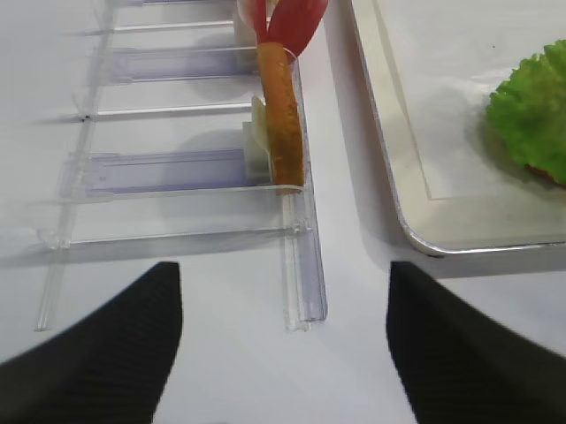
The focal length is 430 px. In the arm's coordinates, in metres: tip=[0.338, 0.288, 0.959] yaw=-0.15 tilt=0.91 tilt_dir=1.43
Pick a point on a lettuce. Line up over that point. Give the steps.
Lettuce: at (535, 109)
Going straight down, the gripper lands at: (290, 373)
Error right in the picture ~ 0.153 m
Error up in the picture ~ 0.139 m
Picture right, in the arm's axes = (cos(yaw), sin(yaw)) = (cos(-0.15), sin(-0.15)) = (0.989, -0.149)
Picture up, in the arm's axes = (-sin(yaw), cos(yaw)) = (0.149, 0.989)
Move = error right * picture right + error up * picture up = 0.153 * (0.989, -0.149) + 0.139 * (0.149, 0.989) = (0.172, 0.115) m
New position = tip + move = (0.338, 0.288) + (0.172, 0.115) = (0.510, 0.403) m
Length of the move = sqrt(0.172**2 + 0.115**2) = 0.207 m
Lined up before moving (within 0.02 m)? 0.207 >= 0.02, so no
